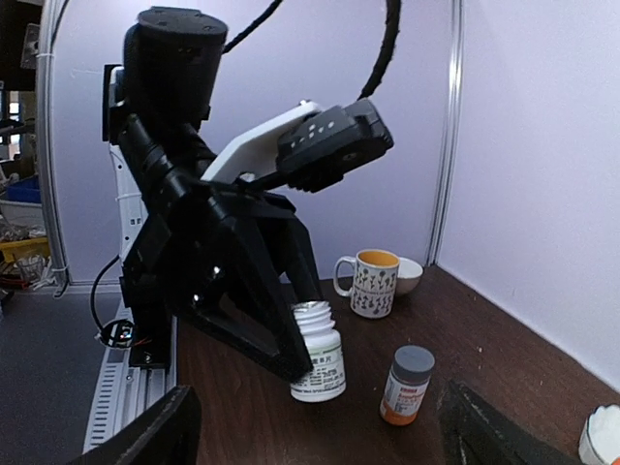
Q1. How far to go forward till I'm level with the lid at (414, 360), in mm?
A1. 209

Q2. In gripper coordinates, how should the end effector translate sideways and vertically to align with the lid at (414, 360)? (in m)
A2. right 0.118 / down 0.204

